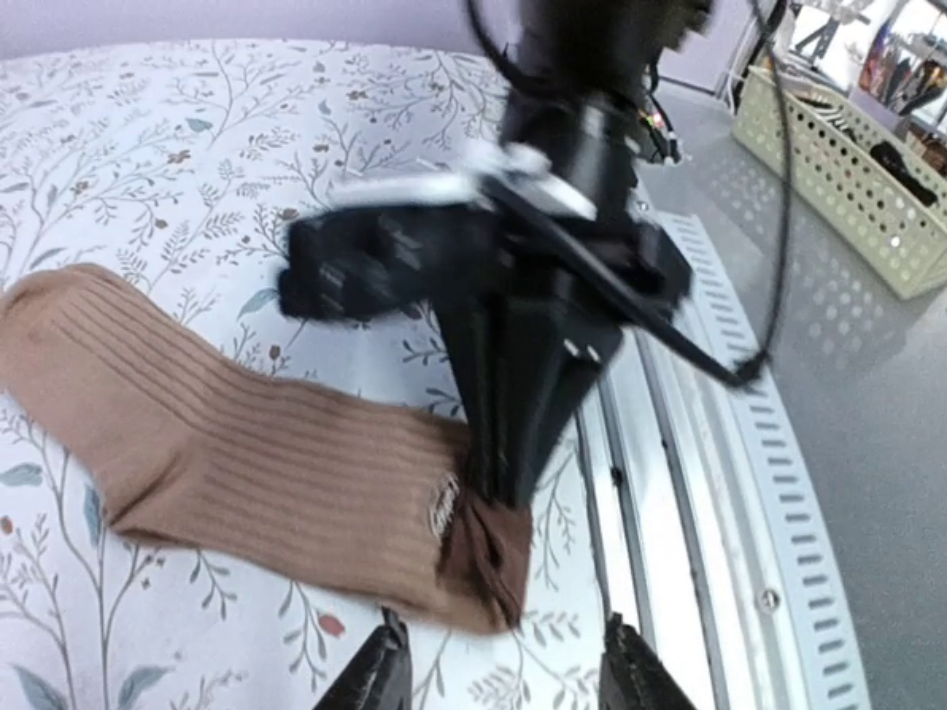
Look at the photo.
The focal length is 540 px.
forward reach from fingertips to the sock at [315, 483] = 9.4 centimetres.
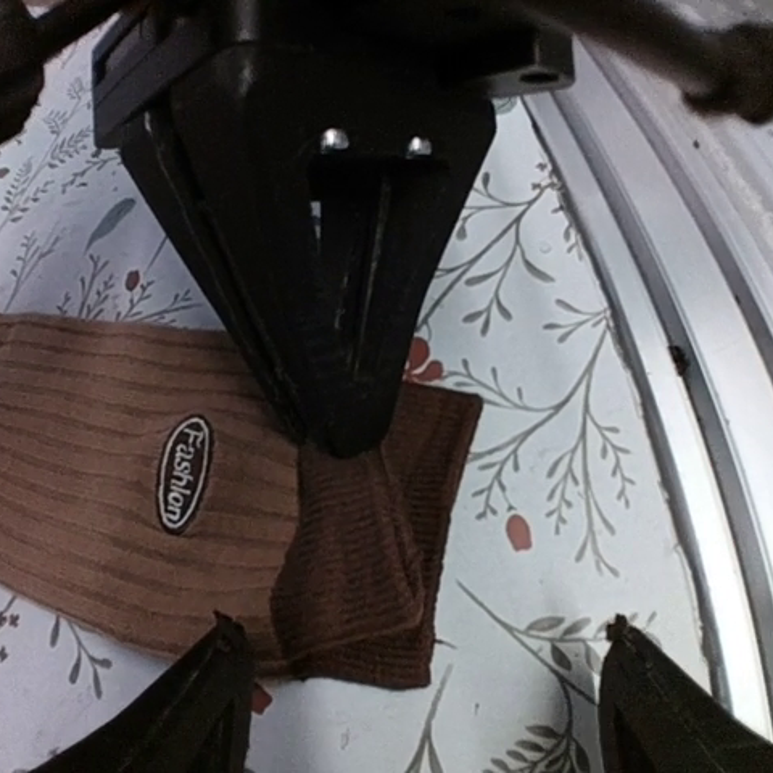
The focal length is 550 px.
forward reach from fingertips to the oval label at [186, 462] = 3.6 centimetres.
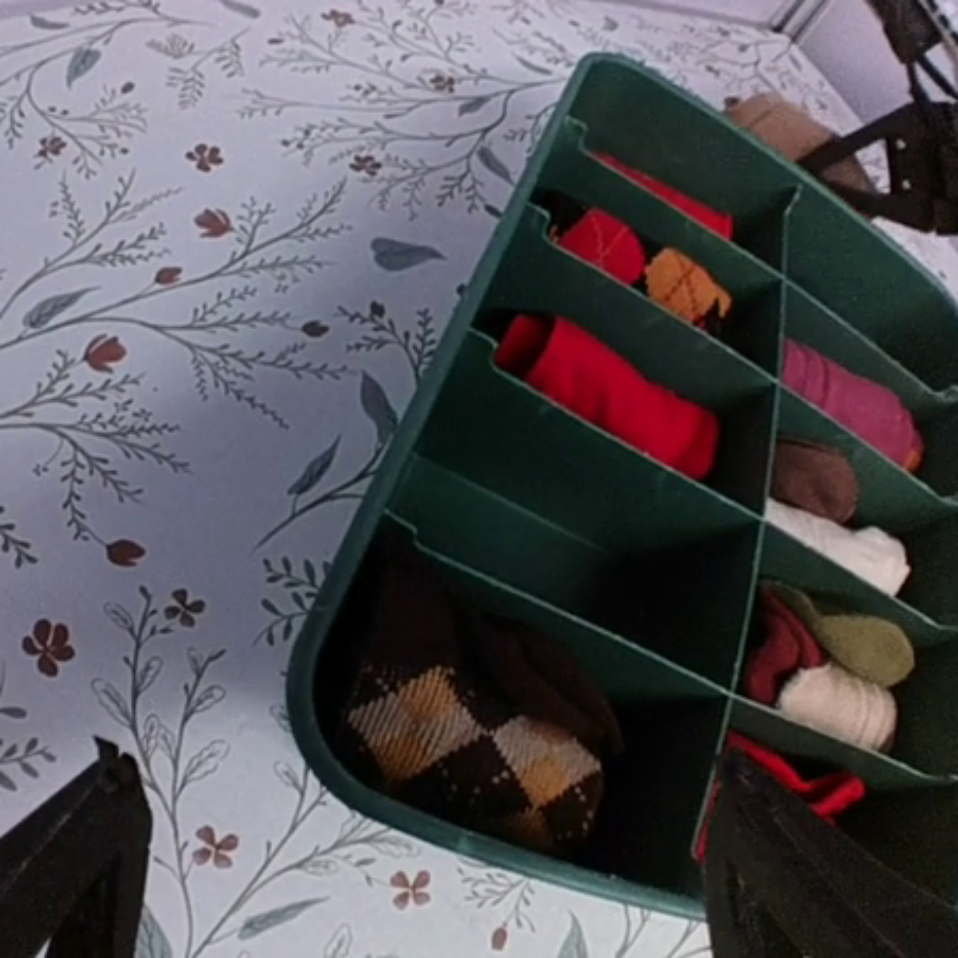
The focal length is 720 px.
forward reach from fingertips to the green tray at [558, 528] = 16.0 centimetres.
